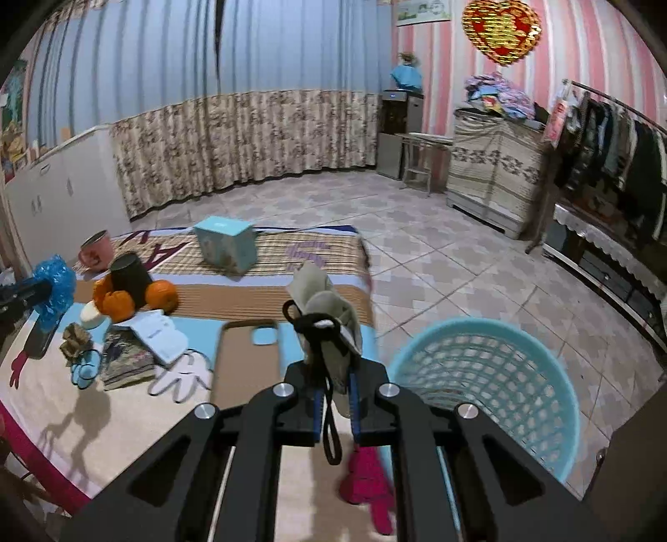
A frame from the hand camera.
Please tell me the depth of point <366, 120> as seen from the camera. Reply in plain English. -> In this image, the depth of point <366, 120> is roughly 2.535 meters.
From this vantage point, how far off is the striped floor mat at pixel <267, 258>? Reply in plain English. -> The scene depth at the striped floor mat at pixel <267, 258> is 0.425 meters.
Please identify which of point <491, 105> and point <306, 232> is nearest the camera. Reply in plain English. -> Looking at point <491, 105> and point <306, 232>, what sits nearer the lens is point <306, 232>.
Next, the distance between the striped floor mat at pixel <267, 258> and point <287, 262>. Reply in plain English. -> Point <287, 262> lies at a distance from the striped floor mat at pixel <267, 258> of about 0.038 meters.
